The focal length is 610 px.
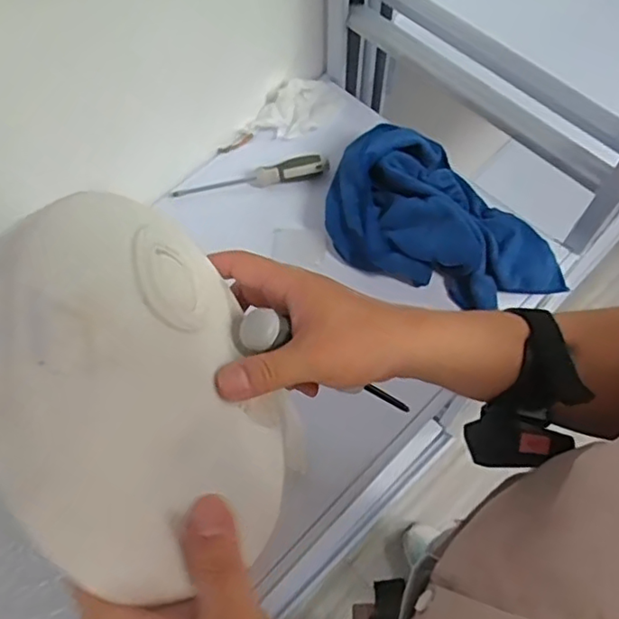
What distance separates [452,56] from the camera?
717 mm

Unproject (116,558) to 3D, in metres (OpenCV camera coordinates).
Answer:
(-0.075, 0.097, 0.237)

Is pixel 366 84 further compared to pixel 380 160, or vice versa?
pixel 366 84

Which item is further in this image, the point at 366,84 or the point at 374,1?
the point at 366,84

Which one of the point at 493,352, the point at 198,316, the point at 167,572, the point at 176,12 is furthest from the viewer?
the point at 176,12

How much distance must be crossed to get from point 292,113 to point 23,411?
0.637 meters

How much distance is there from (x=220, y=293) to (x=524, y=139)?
1.440ft

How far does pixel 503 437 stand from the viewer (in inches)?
15.76

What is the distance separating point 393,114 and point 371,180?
342mm

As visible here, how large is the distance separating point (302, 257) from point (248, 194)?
0.106 m

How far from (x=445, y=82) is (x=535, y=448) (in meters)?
0.463

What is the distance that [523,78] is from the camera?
0.690 meters

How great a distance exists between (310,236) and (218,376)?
40.2cm

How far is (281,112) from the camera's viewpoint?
777 millimetres

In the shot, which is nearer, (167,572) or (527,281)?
(167,572)

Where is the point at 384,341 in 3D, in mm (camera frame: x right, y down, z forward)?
(45, 19, 359)

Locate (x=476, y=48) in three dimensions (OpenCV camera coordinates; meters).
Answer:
(0.196, -0.305, 0.710)

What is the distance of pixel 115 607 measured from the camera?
25.0cm

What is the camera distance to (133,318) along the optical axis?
0.964 feet

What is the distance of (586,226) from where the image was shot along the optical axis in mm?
684

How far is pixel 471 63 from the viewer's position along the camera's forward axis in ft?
2.333

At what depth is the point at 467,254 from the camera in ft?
2.102

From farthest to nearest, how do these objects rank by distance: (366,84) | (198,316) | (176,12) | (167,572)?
(366,84), (176,12), (198,316), (167,572)
